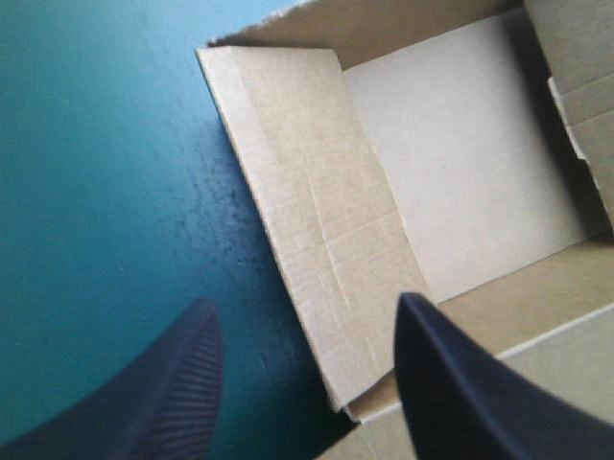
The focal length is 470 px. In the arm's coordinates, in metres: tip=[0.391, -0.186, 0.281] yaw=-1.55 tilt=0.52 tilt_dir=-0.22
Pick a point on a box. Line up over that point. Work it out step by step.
Box: at (413, 160)
Going straight down, the gripper lands at: (265, 296)
Error right in the picture ≈ 0.105 m
Error up in the picture ≈ 0.092 m
Picture right, in the arm's axes = (cos(yaw), sin(yaw)) = (cos(-1.55), sin(-1.55)) = (0.021, -1.000)
Picture up, in the arm's axes = (-sin(yaw), cos(yaw)) = (1.000, 0.021)
Move = error right · picture right + error up · picture up = 0.105 · (0.021, -1.000) + 0.092 · (1.000, 0.021) = (0.094, -0.103) m
Target = tip + move = (0.391, -0.186) + (0.094, -0.103) = (0.485, -0.289) m
Length of the move = √(0.094² + (-0.103)²) = 0.139 m
Lined up already (within 0.02 m)? 0.139 ≥ 0.02, so no
